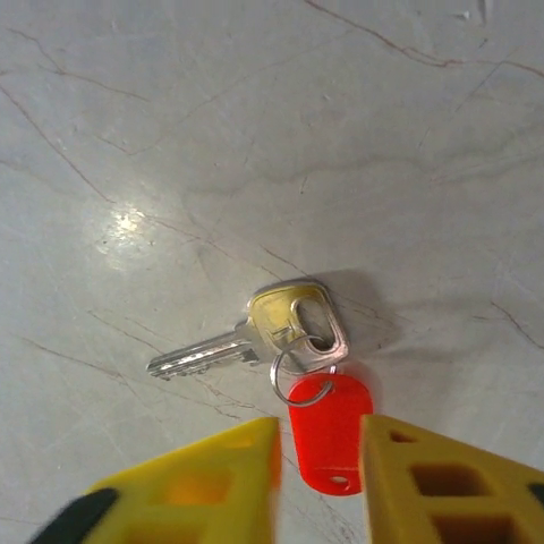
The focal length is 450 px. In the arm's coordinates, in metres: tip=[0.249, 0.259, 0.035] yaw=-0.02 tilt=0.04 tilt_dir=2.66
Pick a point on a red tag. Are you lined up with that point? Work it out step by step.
Red tag: at (324, 425)
Going straight down, the gripper lands at: (322, 373)
Gap right in the picture ≈ 0.000 m
Gap up in the picture ≈ -0.016 m
Picture right, in the arm's axes = (cos(yaw), sin(yaw)) = (cos(-0.02), sin(-0.02)) = (1.000, -0.020)
Picture up, in the arm's axes = (-sin(yaw), cos(yaw)) = (0.020, 1.000)
Move = gap right × picture right + gap up × picture up = 0.000 × (1.000, -0.020) + (-0.016) × (0.020, 1.000) = (0.000, -0.016) m
New position = tip + move = (0.249, 0.259) + (0.000, -0.016) = (0.249, 0.243) m
Length of the move = √(0.000² + (-0.016)²) = 0.016 m
Lined up (within 0.02 m)? 0.016 < 0.02, so yes
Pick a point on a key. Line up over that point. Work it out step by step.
Key: at (289, 311)
Going straight down, the gripper lands at: (322, 373)
Gap right in the picture ≈ -0.007 m
Gap up in the picture ≈ 0.019 m
Picture right, in the arm's axes = (cos(yaw), sin(yaw)) = (cos(-0.02), sin(-0.02)) = (1.000, -0.020)
Picture up, in the arm's axes = (-sin(yaw), cos(yaw)) = (0.020, 1.000)
Move = gap right × picture right + gap up × picture up = -0.007 × (1.000, -0.020) + 0.019 × (0.020, 1.000) = (-0.007, 0.019) m
New position = tip + move = (0.249, 0.259) + (-0.007, 0.019) = (0.242, 0.278) m
Length of the move = √((-0.007)² + 0.019²) = 0.02025 m
Lined up already (within 0.02 m)? 0.02025 ≥ 0.02, so no
